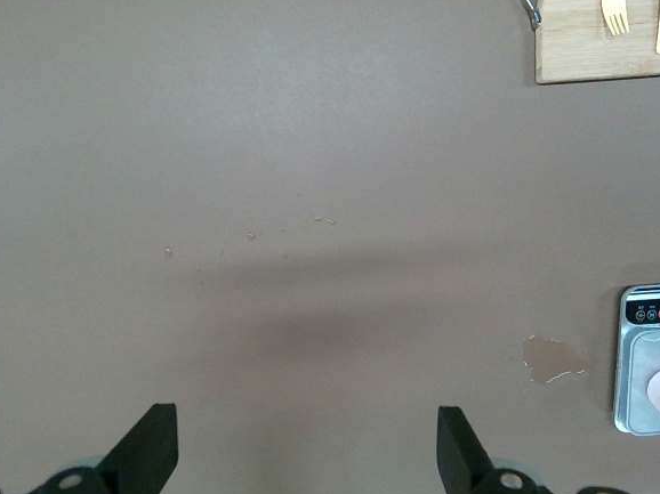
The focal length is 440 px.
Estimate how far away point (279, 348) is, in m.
0.573
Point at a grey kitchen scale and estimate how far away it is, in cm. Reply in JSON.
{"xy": [659, 313], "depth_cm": 55.1}
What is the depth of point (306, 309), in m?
0.564
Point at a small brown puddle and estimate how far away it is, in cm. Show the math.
Pixel: (550, 358)
Edge pixels: (523, 355), (584, 371)
Span in the image = √((584 − 523)² + (371 − 355)²) = 63 px
Physical span ≈ 8.8 cm
Depth = focal length × physical span / span in the image = 440 × 8.8 / 63 = 61.5 cm
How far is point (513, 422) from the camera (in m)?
0.601
